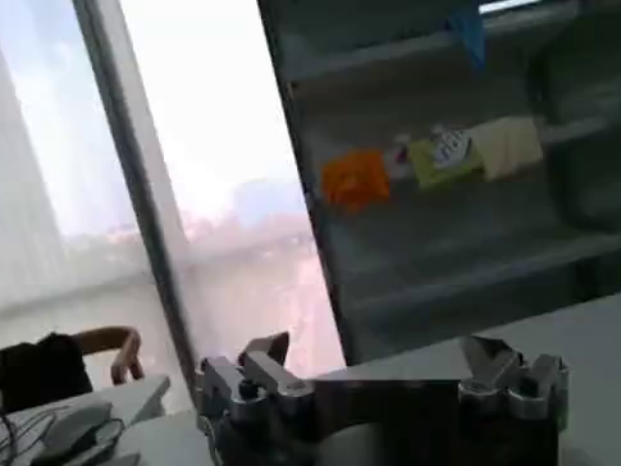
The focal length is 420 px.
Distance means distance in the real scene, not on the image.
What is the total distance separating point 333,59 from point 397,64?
8.28 inches

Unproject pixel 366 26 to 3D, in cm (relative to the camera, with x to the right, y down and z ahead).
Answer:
(21.1, -76.6, 155.5)

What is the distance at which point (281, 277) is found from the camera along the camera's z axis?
1804 mm

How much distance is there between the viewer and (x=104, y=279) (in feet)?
6.160

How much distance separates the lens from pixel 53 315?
6.231ft

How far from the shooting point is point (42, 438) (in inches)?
27.95

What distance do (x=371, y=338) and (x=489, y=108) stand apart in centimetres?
97.8

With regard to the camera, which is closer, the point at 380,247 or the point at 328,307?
the point at 380,247

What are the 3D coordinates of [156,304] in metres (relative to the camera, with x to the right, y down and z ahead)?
(-0.653, 0.305, 1.875)

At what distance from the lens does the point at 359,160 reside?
1.176 meters

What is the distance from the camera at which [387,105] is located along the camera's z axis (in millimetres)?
1544

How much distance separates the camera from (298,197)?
5.758 ft

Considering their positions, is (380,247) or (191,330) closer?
(380,247)

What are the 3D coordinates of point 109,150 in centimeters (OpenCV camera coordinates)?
(-82.4, -34.1, 182.5)

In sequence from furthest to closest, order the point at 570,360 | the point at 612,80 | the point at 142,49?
the point at 142,49 > the point at 612,80 > the point at 570,360

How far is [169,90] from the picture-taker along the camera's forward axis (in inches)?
69.86

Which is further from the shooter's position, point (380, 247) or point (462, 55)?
point (380, 247)

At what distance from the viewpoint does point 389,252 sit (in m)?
1.569

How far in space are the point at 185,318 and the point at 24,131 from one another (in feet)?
3.276

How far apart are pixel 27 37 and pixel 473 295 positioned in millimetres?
2026

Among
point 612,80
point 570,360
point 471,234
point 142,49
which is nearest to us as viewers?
point 570,360

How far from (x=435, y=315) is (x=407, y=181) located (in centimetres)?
61.8

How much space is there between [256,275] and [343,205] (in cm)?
74.0
